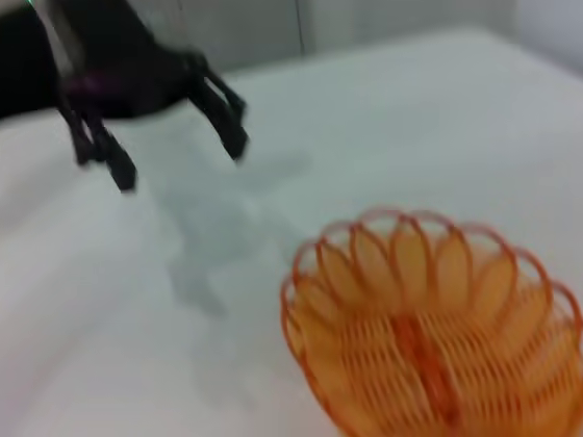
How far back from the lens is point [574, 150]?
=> roughly 53.8 centimetres
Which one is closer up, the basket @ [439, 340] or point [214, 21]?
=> the basket @ [439, 340]
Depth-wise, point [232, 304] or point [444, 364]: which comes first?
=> point [444, 364]
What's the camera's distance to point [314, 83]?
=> roughly 71.2 centimetres
